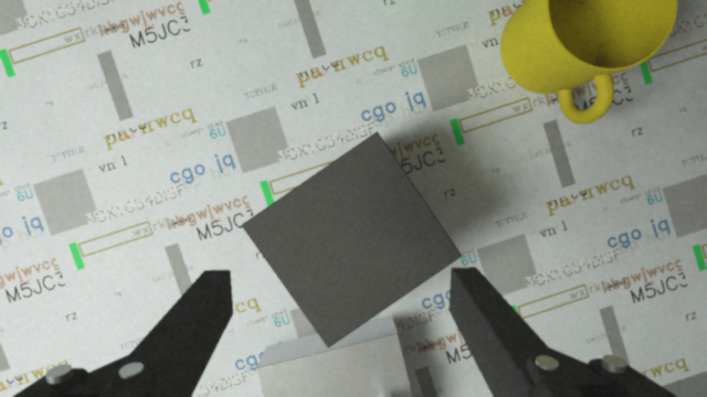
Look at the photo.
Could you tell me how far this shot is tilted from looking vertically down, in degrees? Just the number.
3
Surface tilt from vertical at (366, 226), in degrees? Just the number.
90
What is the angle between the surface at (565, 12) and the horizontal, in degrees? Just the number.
0
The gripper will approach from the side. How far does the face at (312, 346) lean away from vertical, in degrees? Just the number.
0
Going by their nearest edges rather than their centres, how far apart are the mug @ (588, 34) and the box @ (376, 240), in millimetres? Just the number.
121
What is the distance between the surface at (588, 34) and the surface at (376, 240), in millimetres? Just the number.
240
